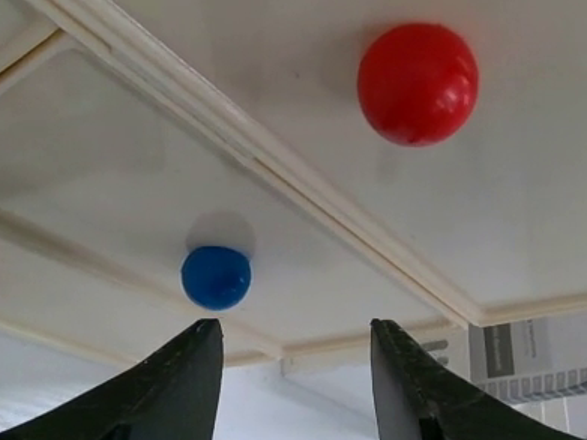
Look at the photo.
<question>which way does the red knob seen at (419, 69) need to move to get to the blue knob seen at (215, 272)? left or right?</question>
<answer>left</answer>
<question>Down or up in the picture: which way must the blue knob seen at (215, 272) go to end up at the red knob seen at (419, 69)?</question>
<answer>up</answer>
<question>The red knob seen at (419, 69) stays put; to reach it, must the blue knob seen at (215, 272) move farther from the camera or closer to it?</question>
<answer>closer</answer>
